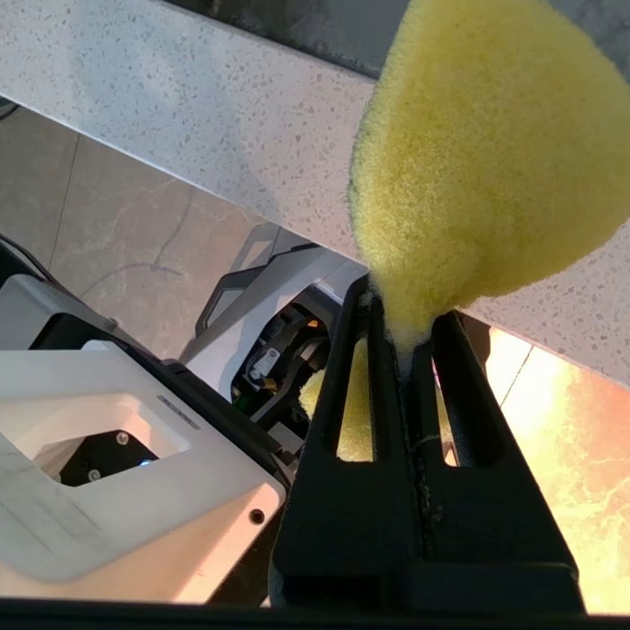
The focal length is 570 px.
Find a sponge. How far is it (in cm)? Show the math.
Location: (507, 167)
Edge pixels: (351, 207), (614, 67)
Apparent size = √((614 − 351)² + (207 − 67)²) = 298 px
Actual size ≈ 5.1 cm
Distance = focal length × actual size ÷ apparent size = 570 × 5.1 ÷ 298 = 9.8 cm
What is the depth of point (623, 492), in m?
1.130
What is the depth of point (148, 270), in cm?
146.1
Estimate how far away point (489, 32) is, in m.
0.090
